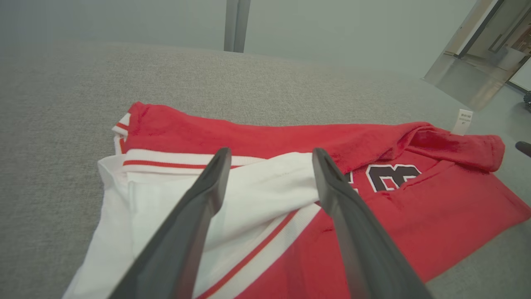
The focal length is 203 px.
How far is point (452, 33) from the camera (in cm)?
87.6
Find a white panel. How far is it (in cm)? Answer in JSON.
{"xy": [266, 186], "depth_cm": 14.2}
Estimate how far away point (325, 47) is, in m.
0.780
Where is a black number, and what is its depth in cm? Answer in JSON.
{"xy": [392, 175], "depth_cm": 20.6}
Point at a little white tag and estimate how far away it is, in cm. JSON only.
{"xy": [463, 121], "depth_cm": 23.5}
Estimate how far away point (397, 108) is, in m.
0.332
